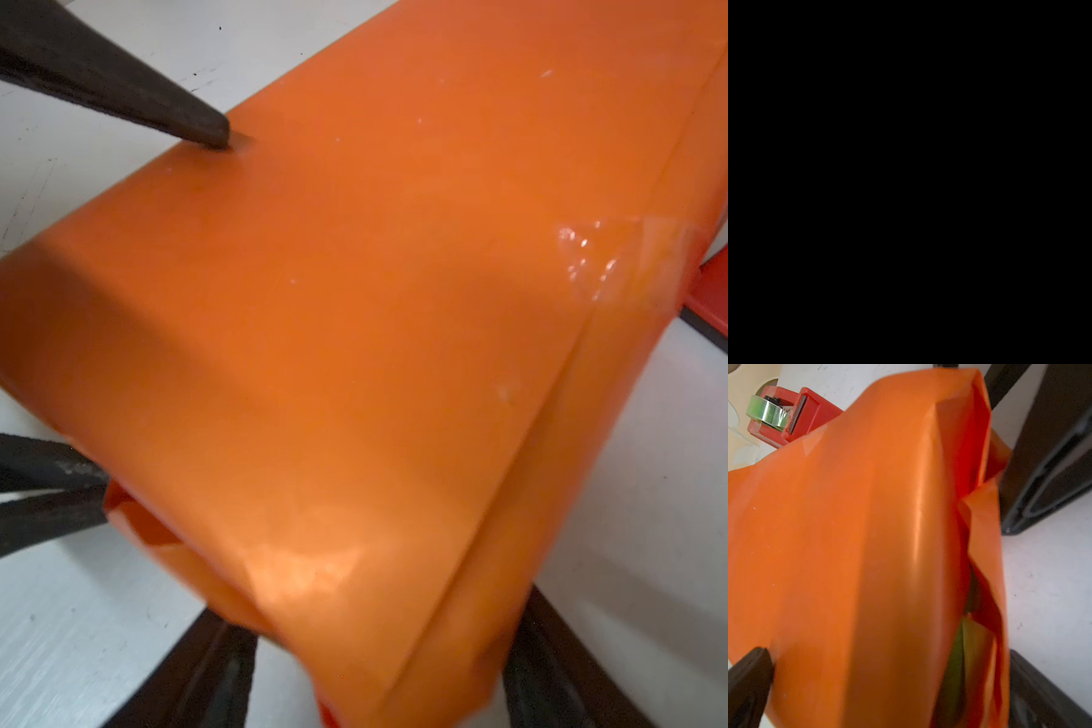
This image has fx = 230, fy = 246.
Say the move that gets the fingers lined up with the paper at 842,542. Shift it 0.015 metres to the left and 0.047 metres up.
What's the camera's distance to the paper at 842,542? Roughly 0.084 metres from the viewpoint.
